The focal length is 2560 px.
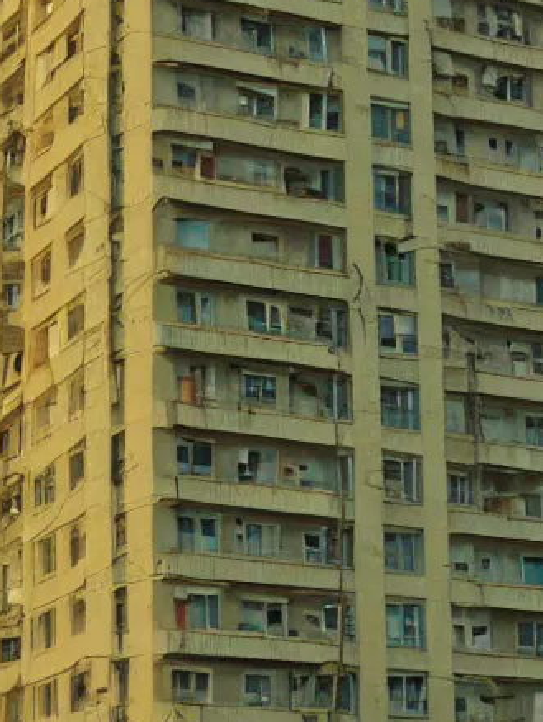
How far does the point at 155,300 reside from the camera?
77.2 meters

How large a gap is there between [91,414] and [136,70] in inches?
426

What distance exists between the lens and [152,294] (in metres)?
77.2

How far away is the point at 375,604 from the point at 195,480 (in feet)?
23.5

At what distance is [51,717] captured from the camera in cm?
7990

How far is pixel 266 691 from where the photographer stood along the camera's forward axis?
76496 millimetres

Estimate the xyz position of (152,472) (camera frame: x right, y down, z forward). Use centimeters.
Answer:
(-351, 329, 7575)

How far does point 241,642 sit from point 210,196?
13.7m

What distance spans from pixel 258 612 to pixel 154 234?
467 inches

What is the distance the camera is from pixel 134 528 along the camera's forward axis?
76.2 m

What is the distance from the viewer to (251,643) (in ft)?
249

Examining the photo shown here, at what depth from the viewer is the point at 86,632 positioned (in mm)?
77607

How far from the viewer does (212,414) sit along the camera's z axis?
76864 mm

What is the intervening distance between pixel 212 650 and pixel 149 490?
5048 millimetres

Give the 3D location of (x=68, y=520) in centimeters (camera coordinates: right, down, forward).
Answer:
(-633, 496, 8003)

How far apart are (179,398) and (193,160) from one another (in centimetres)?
777

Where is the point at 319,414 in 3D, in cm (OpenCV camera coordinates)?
(149, 167, 7962)

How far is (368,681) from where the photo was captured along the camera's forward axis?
78004mm
